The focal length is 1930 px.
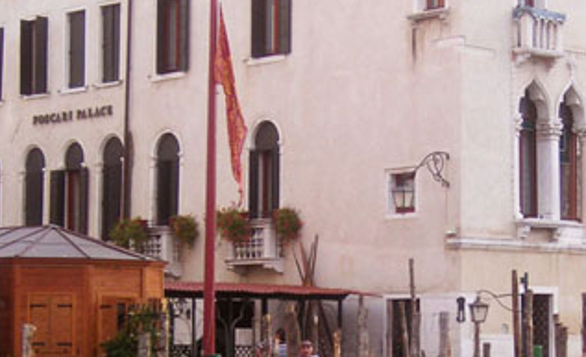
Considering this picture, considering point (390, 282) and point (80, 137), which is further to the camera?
point (80, 137)

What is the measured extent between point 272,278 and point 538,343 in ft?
9.15

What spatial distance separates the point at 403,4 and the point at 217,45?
2.54 metres

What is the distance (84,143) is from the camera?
72.9 feet

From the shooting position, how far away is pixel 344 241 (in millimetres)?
19046

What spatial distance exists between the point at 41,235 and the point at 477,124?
174 inches

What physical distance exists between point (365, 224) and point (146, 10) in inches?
163

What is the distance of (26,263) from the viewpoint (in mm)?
15729

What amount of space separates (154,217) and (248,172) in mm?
1508

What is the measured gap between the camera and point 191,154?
20.6 m

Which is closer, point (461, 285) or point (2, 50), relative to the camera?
point (461, 285)

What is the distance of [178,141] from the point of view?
68.5 ft

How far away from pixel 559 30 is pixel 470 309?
9.91 ft

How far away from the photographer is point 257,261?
64.5 feet

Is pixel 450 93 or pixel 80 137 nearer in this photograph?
pixel 450 93

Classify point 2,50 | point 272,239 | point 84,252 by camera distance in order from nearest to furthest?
point 84,252, point 272,239, point 2,50

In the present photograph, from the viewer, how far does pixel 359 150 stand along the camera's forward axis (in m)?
19.0

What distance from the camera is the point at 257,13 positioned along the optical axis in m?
20.2

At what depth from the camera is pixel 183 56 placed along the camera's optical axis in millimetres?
20856

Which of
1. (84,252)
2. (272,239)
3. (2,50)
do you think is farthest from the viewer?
(2,50)

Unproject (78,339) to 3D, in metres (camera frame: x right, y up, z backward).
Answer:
(-1.75, -1.31, -15.78)

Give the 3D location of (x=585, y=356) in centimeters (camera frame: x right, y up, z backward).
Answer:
(259, -157, -1707)

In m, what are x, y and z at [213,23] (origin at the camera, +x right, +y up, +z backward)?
(-0.62, 1.22, -15.32)
